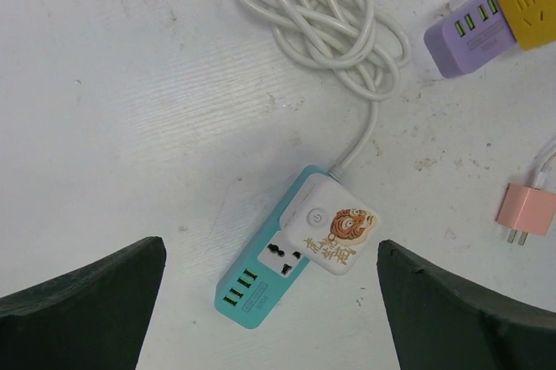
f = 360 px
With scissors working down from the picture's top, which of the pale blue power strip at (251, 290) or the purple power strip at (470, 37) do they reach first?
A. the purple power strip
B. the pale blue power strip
A
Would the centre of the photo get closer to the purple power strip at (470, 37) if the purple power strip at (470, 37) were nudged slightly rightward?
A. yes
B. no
B
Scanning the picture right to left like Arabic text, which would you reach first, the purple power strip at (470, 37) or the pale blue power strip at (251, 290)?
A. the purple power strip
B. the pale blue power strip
A
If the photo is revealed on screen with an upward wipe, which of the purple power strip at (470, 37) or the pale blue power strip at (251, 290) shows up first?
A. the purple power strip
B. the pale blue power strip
B
